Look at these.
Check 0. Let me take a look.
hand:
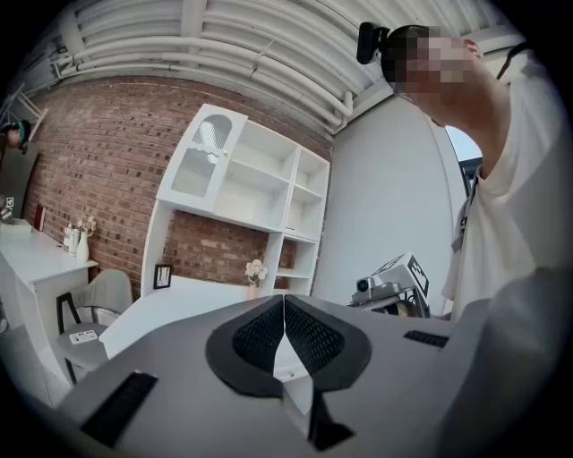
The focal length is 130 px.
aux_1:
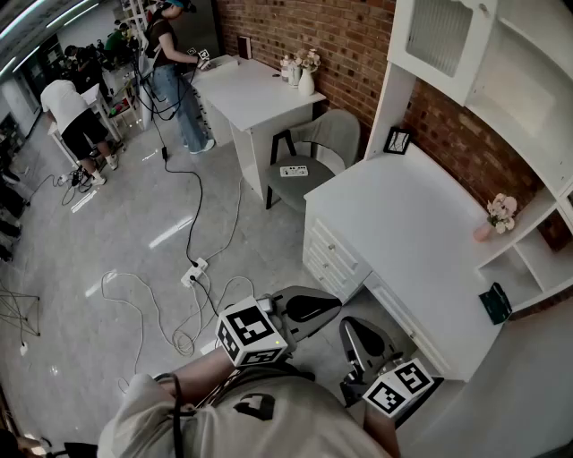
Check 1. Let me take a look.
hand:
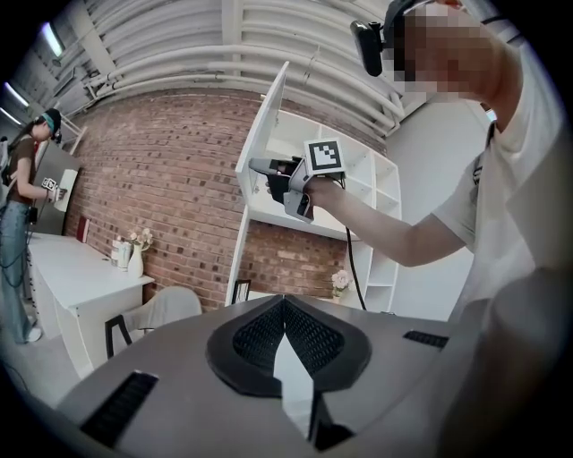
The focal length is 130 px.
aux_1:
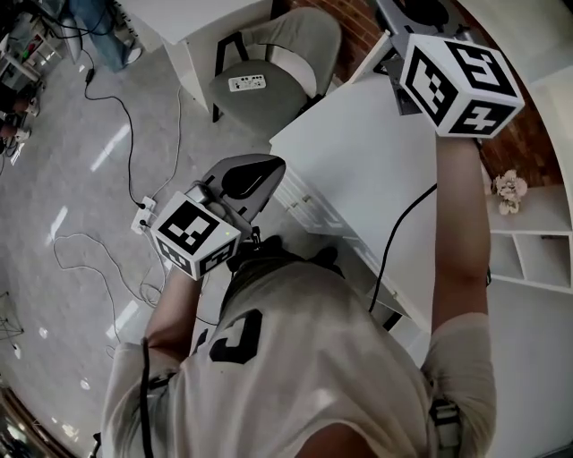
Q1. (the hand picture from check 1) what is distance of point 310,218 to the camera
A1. 27.4cm

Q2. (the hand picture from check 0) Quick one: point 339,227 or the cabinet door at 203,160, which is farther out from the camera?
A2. point 339,227

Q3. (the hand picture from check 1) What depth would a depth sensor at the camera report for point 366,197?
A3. 77.4cm

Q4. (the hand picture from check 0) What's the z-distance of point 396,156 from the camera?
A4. 82.1cm

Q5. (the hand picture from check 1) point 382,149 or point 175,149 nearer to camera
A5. point 175,149

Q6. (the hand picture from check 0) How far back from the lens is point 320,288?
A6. 120.0cm

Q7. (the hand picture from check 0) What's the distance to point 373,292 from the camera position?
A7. 15.9cm

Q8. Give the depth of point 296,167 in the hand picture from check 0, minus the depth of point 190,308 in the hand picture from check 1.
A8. 28.1cm

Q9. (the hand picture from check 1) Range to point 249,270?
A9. 81.9cm

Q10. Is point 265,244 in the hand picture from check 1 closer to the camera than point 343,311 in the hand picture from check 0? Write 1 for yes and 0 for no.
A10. 0

